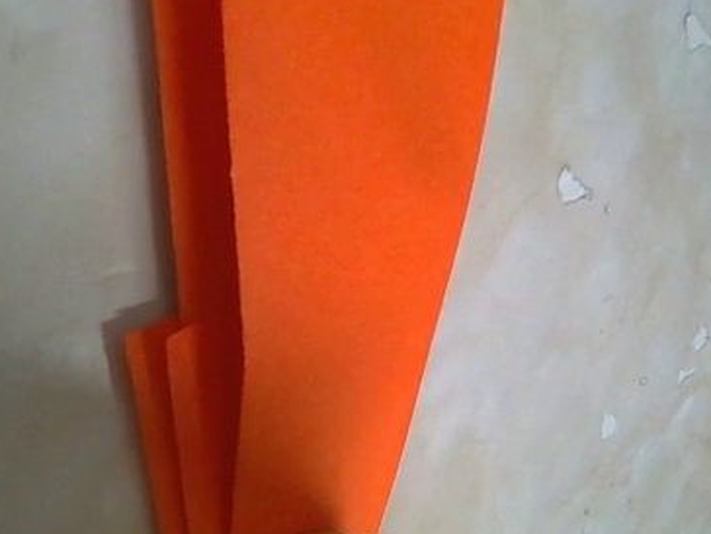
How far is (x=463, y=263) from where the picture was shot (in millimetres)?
107

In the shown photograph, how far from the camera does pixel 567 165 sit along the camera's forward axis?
4.85 inches

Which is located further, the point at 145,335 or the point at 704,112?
the point at 704,112

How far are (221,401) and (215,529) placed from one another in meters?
0.014

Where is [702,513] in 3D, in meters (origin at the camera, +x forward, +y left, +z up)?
(0.211, -0.096, -0.068)

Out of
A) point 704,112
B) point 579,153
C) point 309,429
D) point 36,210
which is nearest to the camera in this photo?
point 36,210

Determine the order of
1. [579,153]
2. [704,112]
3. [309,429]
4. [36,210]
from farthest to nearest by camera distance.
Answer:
[704,112] → [579,153] → [309,429] → [36,210]

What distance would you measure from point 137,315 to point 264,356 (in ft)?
0.045

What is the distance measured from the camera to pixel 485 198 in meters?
0.108

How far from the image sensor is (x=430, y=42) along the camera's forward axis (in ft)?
0.282

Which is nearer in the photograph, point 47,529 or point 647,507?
point 47,529

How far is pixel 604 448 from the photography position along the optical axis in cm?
15.3

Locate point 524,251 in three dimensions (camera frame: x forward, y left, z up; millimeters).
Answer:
(118, -26, 2)

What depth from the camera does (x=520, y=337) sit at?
0.398ft

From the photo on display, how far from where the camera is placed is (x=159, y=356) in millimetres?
71

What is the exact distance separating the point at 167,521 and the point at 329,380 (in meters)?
0.022

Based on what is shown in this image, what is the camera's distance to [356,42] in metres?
0.078

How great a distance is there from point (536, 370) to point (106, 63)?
0.088m

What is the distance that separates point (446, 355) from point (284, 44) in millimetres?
52

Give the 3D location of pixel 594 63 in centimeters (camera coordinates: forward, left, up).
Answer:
(12.4, -3.8, 3.2)

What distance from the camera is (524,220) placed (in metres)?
0.116

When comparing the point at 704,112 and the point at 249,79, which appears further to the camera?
the point at 704,112
